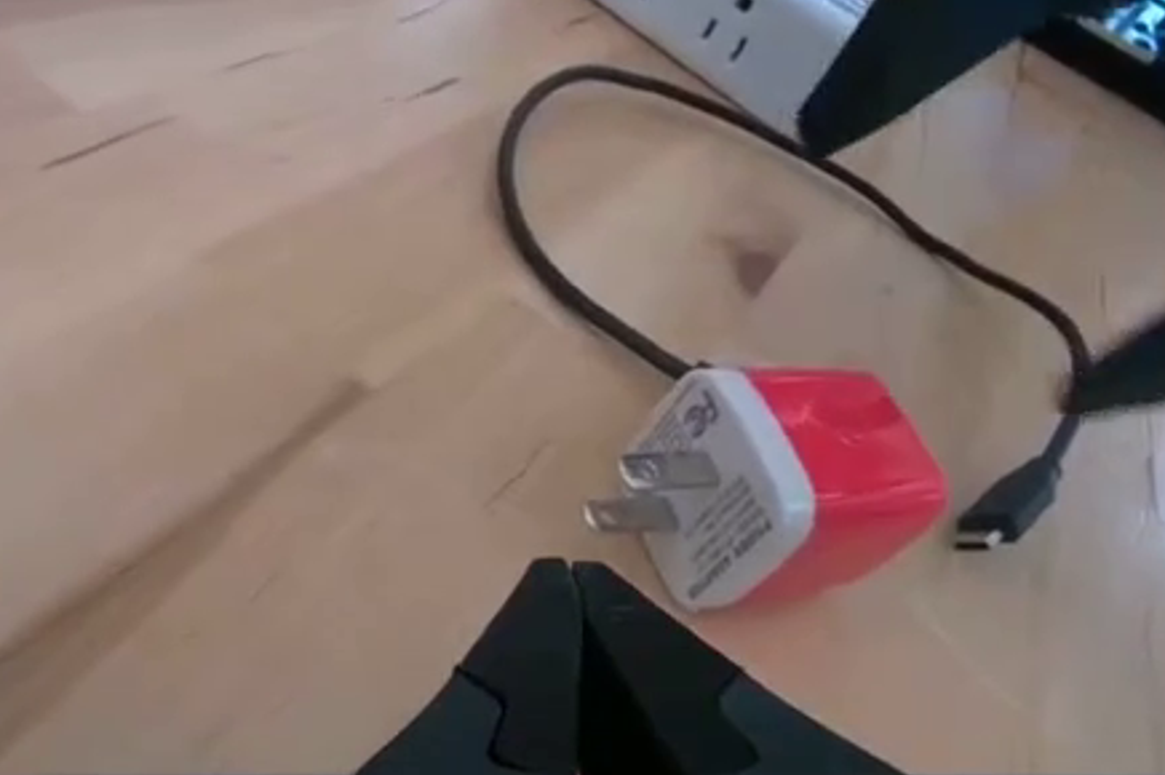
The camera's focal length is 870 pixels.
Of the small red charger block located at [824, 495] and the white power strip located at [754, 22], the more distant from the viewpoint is the white power strip.
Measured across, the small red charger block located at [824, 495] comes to 1.9 inches.
